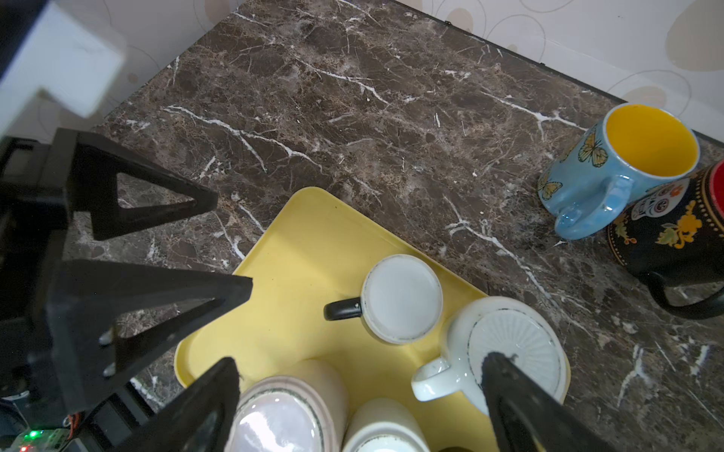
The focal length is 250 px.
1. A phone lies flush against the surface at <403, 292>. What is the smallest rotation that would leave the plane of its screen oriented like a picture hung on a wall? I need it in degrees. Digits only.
88
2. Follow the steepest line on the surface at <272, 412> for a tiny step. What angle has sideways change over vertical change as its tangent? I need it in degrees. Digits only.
88
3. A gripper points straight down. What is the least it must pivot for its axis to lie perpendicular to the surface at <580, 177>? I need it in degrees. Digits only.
88
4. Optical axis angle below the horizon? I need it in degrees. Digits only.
70
